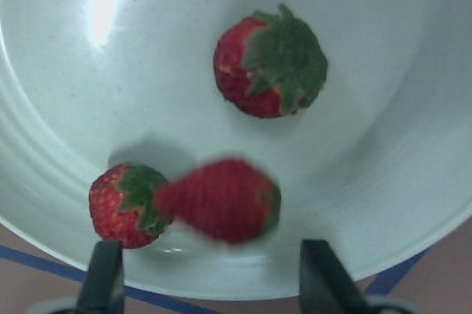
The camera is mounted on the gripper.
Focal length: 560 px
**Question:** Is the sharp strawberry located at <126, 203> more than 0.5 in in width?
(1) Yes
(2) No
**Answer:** 1

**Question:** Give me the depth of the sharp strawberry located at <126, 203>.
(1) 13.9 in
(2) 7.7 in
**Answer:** 2

